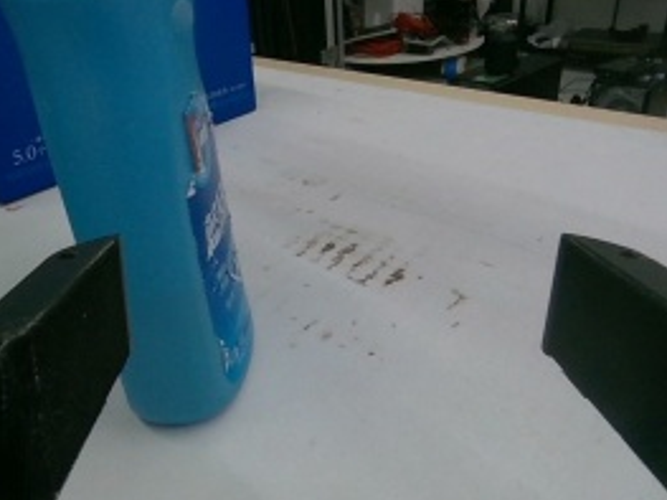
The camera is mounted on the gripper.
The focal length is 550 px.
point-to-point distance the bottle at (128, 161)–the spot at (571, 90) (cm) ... 226.0
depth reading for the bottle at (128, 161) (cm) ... 14.9
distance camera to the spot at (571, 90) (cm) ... 212.1
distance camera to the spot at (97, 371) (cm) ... 8.4
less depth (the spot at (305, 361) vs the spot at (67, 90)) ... spot at (67, 90)
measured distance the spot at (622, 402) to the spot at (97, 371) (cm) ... 8.0
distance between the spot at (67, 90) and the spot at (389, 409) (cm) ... 15.2
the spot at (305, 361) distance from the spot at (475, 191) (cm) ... 17.8
